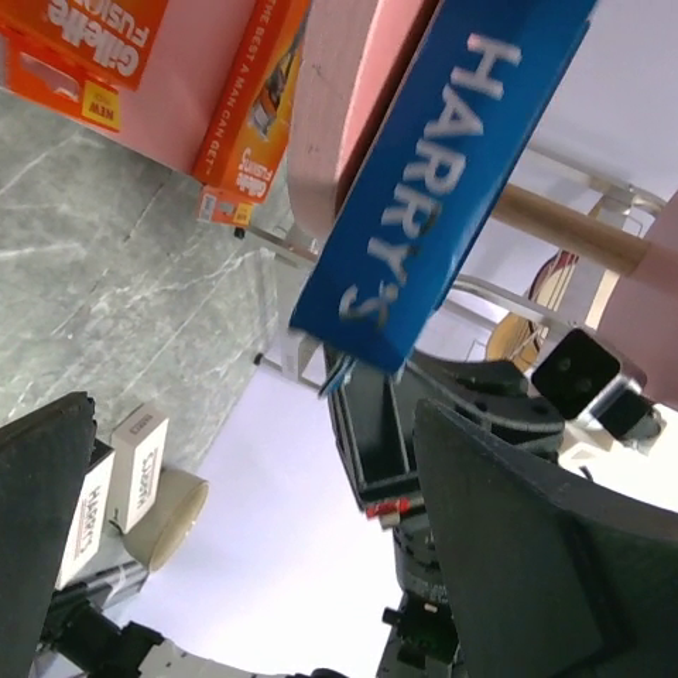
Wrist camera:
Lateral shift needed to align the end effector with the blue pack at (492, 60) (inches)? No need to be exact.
right by 2
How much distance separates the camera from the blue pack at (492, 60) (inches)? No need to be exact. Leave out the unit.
4
